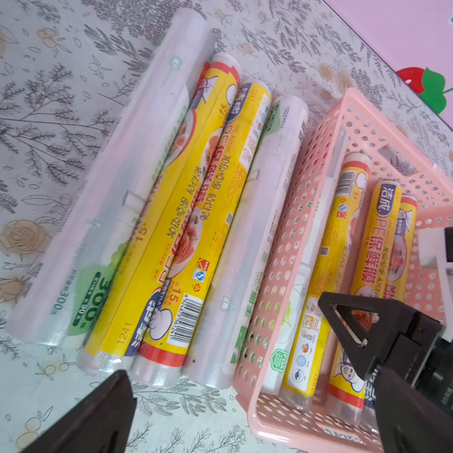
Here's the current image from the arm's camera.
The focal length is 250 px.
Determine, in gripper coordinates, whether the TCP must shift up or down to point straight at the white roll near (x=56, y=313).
The gripper should go down.
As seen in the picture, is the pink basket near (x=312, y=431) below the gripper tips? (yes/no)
Yes.
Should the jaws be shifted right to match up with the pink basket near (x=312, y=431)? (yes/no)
Yes.
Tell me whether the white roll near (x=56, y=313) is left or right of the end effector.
Left, as far as I can tell.
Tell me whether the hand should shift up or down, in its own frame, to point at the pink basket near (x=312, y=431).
Go down.
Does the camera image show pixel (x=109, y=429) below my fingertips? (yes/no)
Yes.
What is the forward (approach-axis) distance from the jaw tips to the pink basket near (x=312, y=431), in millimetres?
Roughly 56 mm.
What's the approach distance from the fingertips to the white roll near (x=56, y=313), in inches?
That'd be 2.6 in.
